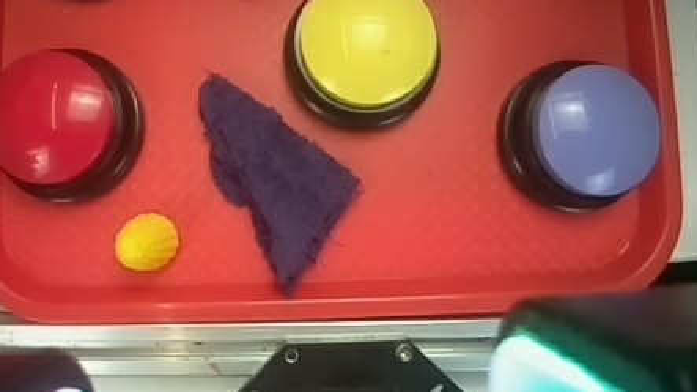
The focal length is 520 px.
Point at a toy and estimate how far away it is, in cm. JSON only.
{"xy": [145, 241], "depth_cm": 26.3}
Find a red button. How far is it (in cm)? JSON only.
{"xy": [55, 120], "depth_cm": 26.4}
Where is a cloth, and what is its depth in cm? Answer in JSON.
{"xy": [274, 175], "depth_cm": 27.9}
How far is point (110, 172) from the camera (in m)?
0.285
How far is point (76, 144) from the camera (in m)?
0.266
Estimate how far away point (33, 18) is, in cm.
30.6
